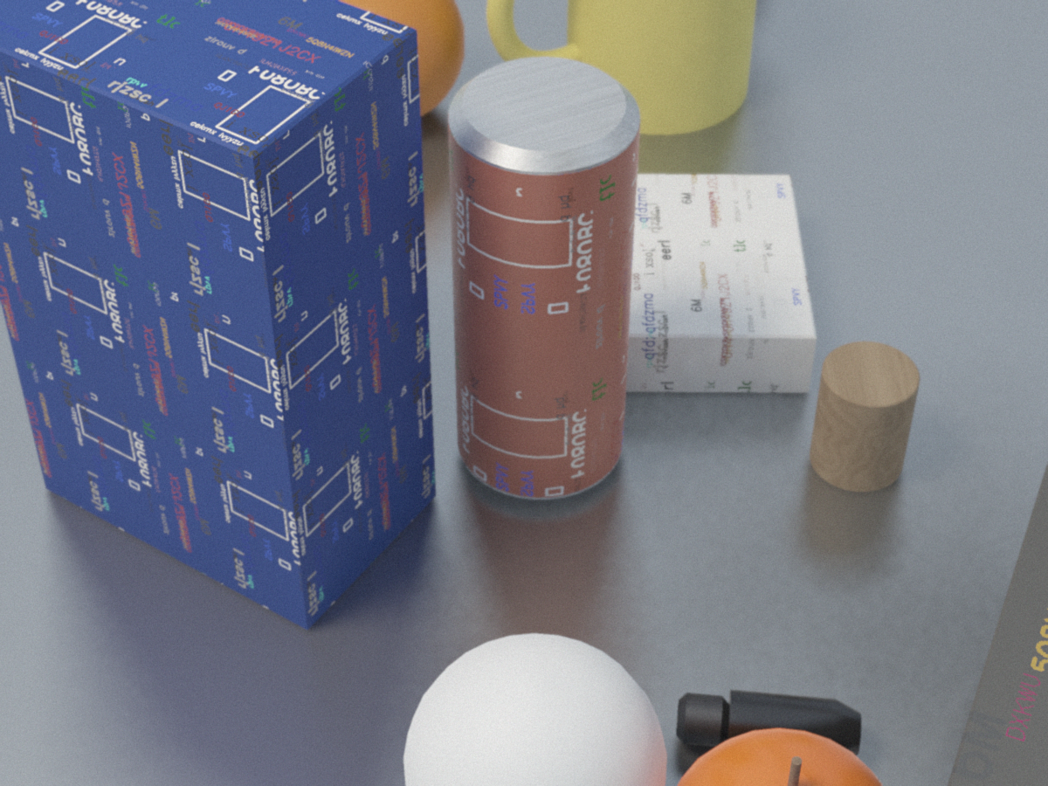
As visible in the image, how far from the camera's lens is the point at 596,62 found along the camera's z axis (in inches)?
28.86

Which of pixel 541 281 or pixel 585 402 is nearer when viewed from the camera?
pixel 541 281

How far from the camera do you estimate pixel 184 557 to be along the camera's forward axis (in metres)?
0.58

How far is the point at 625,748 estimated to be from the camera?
46.3 cm

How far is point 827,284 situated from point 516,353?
0.548 ft

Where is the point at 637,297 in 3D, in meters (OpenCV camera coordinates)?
(0.038, -0.032, 0.633)

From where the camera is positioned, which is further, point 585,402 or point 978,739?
point 585,402

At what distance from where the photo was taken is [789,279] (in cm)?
64.0

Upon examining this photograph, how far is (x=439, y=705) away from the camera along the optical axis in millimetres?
472

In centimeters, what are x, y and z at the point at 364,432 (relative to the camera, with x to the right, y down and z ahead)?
(-4.5, 1.1, 54.4)

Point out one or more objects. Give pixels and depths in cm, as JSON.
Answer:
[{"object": "plug", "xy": [763, 713], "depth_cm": 51.9}, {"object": "box", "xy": [222, 279], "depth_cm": 48.0}]

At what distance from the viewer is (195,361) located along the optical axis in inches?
20.08

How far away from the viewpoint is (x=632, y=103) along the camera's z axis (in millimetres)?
529

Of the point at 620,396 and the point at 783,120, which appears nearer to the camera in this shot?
the point at 620,396

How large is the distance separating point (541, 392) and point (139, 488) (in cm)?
12.3

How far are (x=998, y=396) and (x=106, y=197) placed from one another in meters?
0.31

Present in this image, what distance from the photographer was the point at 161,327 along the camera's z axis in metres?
0.51

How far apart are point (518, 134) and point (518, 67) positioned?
0.105ft
